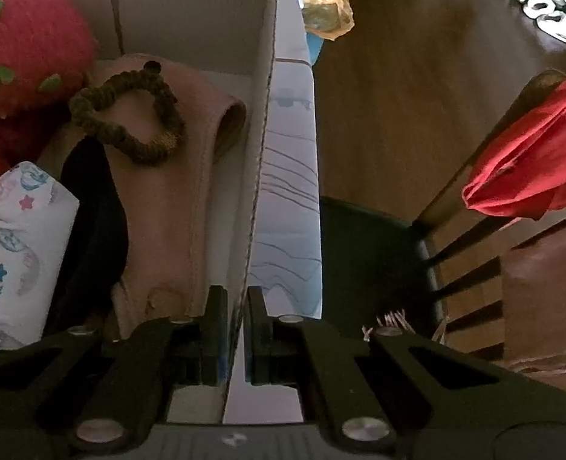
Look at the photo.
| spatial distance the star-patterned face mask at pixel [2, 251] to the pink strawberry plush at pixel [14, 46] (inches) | 4.2 |
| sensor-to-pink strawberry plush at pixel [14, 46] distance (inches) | 7.5 |
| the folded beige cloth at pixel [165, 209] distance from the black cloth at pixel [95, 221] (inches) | 1.9 |
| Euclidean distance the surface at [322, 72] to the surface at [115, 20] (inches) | 44.9 |
